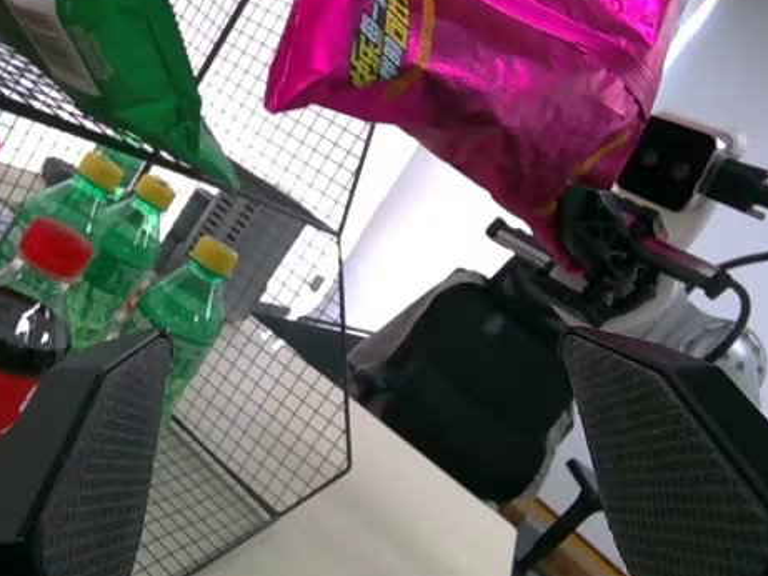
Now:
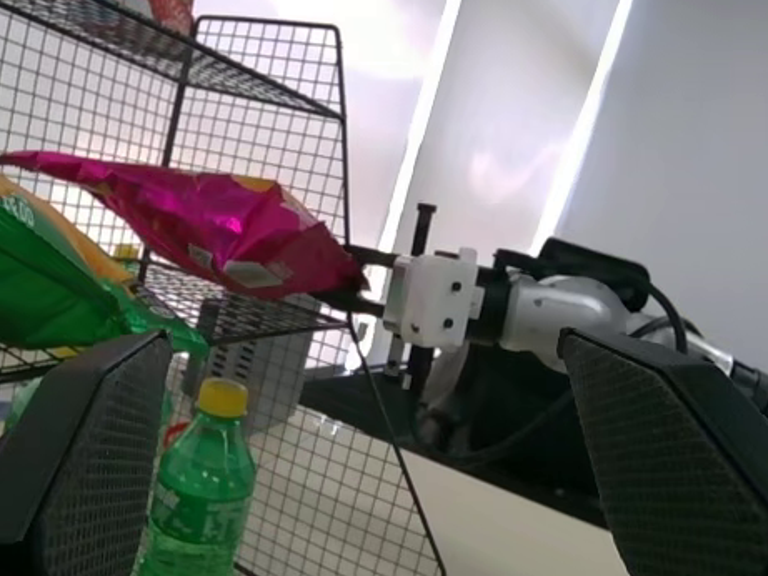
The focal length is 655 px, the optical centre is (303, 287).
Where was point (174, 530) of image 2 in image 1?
hidden
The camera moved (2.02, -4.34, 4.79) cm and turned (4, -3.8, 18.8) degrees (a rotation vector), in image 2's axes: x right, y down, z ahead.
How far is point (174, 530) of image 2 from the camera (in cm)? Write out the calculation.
In image 1: hidden, so can't triangulate
Depth by eye: about 38.2 cm
